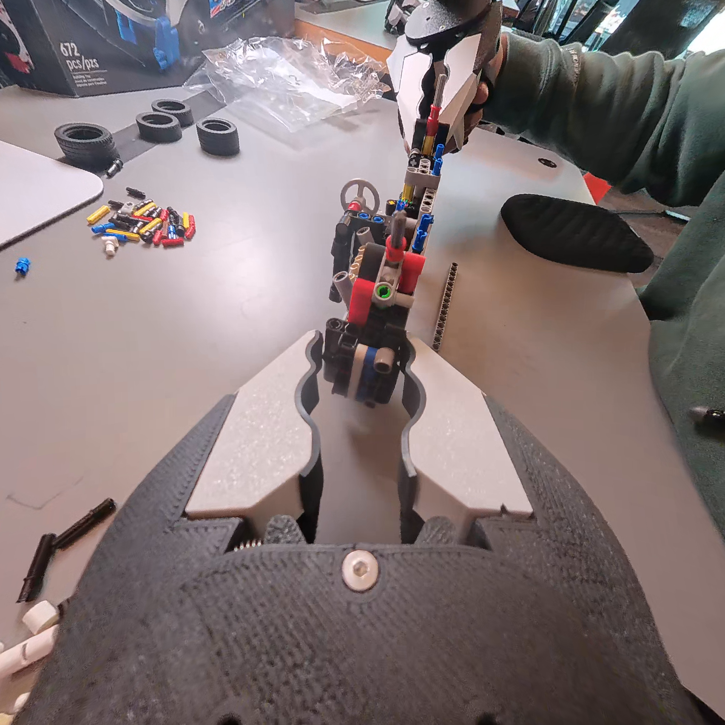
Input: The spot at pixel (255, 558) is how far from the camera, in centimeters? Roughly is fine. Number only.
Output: 5
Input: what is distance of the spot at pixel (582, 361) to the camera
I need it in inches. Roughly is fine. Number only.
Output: 10
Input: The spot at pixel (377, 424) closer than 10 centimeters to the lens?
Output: No.
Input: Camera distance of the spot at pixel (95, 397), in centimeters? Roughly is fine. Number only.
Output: 17
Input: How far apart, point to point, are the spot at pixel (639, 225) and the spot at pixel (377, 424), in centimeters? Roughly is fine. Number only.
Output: 308
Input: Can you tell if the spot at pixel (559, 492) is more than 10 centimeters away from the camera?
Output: No.
